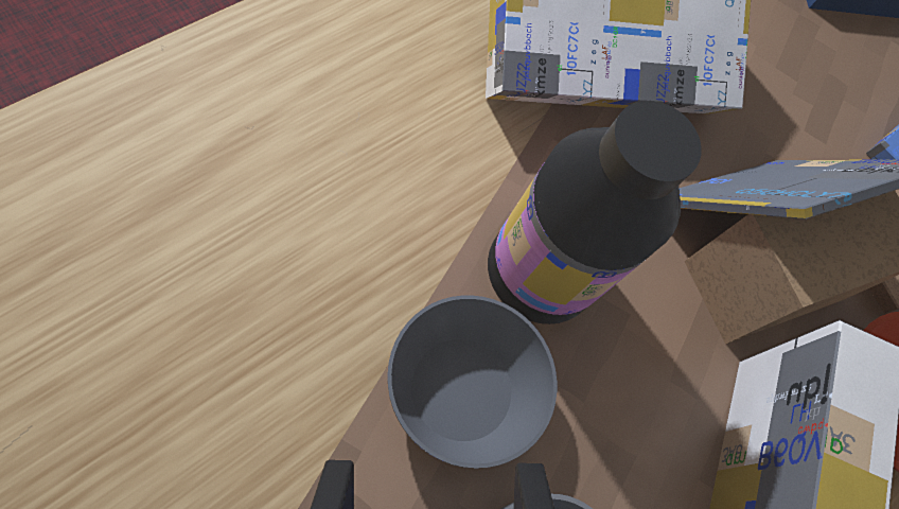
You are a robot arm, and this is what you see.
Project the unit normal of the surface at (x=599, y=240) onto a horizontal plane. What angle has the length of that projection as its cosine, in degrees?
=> 31°
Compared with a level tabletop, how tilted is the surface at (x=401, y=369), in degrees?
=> 59°
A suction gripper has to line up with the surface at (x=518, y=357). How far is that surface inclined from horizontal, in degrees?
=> 56°
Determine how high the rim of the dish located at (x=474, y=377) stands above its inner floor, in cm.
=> 2 cm
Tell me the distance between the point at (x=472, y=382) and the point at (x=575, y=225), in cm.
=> 9 cm
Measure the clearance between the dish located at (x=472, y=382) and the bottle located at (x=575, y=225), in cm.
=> 1 cm
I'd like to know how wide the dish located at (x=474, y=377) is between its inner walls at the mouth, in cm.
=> 7 cm
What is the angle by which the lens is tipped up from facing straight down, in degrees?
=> 25°
